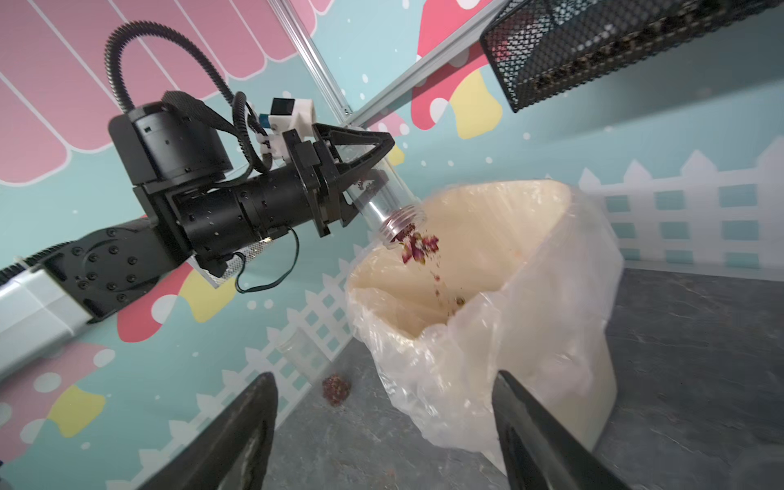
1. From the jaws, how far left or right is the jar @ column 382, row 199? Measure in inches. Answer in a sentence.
Laterally, the jar @ column 382, row 199 lies away from the gripper tips by 0.2 in to the left.
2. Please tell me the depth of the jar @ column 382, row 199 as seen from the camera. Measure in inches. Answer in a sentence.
The jar @ column 382, row 199 sits 11.5 in from the camera.
